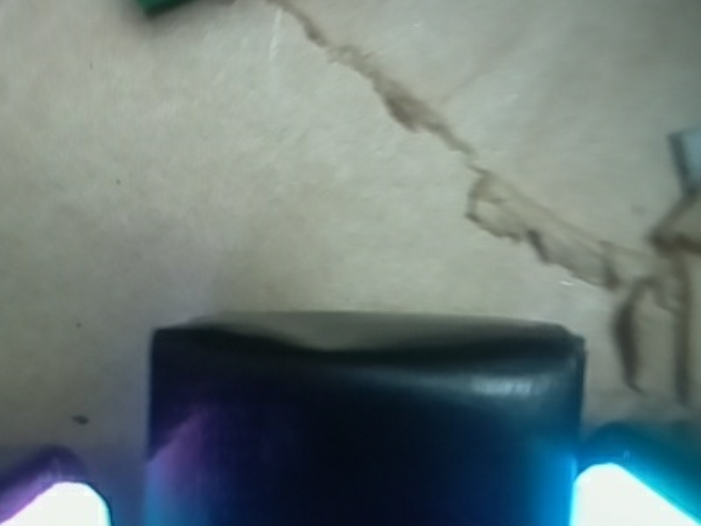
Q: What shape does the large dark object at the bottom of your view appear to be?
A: It looks roughly rectangular, with slightly rounded top corners.
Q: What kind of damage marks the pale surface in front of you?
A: A long, jagged tear
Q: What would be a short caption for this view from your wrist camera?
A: Dark object on torn paper
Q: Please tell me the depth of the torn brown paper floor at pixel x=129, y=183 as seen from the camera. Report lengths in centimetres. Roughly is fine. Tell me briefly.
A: About 7 centimeters.
